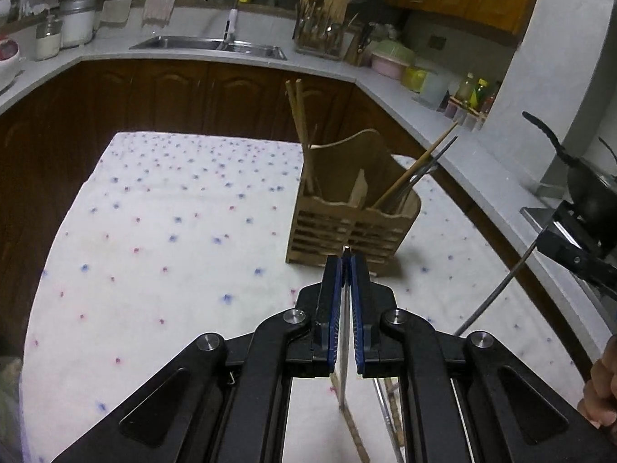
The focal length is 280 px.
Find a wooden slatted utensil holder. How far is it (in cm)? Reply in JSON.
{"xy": [352, 171], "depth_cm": 36.0}
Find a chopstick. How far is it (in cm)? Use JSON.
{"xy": [422, 159], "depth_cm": 35.1}
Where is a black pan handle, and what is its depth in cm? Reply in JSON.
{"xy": [571, 161], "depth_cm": 54.6}
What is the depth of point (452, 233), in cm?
52.9
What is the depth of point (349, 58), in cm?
163.0
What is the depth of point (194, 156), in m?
0.494
